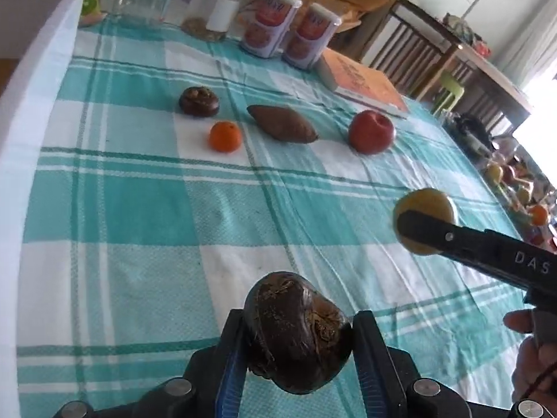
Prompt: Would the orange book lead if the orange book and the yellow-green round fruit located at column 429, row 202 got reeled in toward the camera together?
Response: No.

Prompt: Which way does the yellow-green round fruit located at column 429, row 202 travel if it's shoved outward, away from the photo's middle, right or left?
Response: Right.

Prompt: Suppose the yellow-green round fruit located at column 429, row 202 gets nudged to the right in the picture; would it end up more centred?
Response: No.

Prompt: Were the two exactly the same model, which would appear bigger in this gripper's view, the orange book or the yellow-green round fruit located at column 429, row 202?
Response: The yellow-green round fruit.

